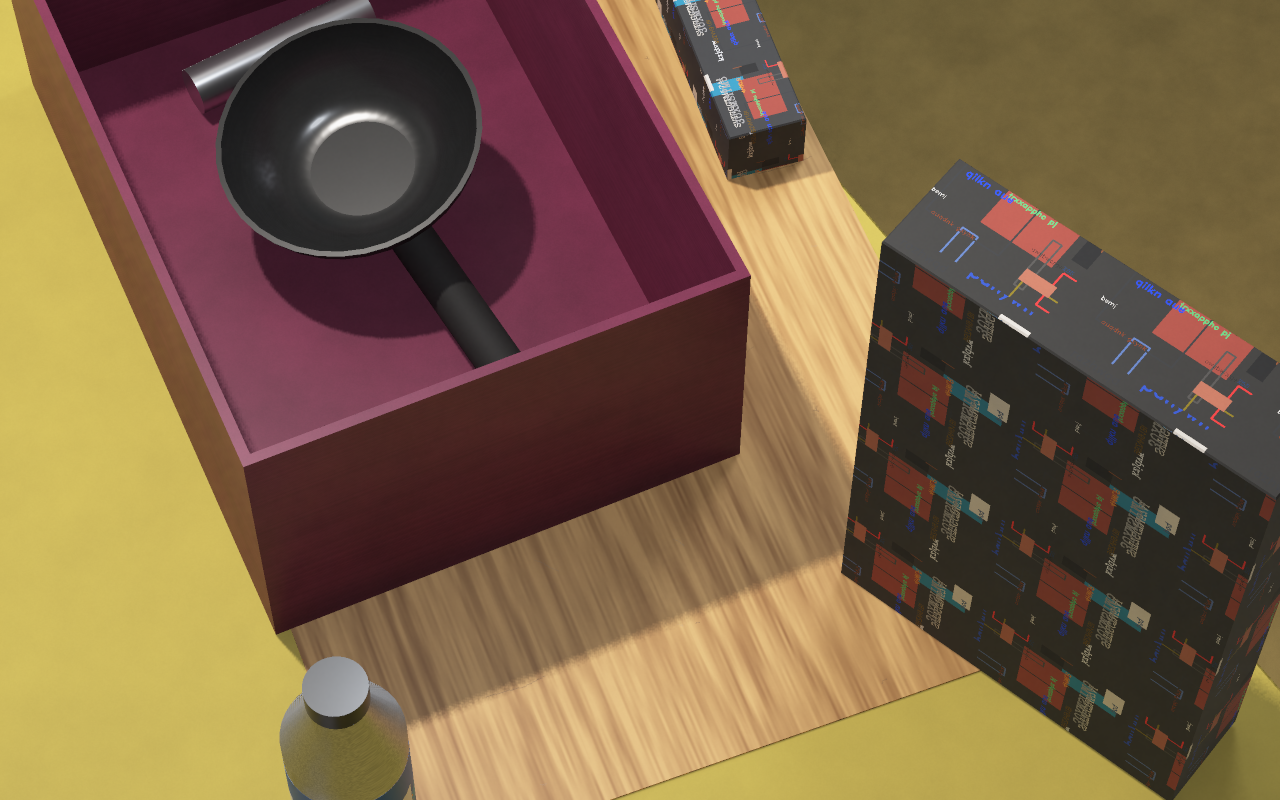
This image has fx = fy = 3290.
Let me know how far beyond the box seen at (1067, 477) the surface at (1235, 42) sits along the viewing direction. Report lengths in m.
Answer: 1.51 m more distance.
depth of the bottle seen at (345, 738)
Report lengths in m.
Answer: Estimated at 1.48 m.
Estimate how far from the lens the bowl seen at (349, 138) is. Report lengths in m.
Answer: Estimated at 1.78 m.
What's the distance from my viewpoint to the surface at (144, 206)? Report lengths in m.
Answer: That's 1.80 m.
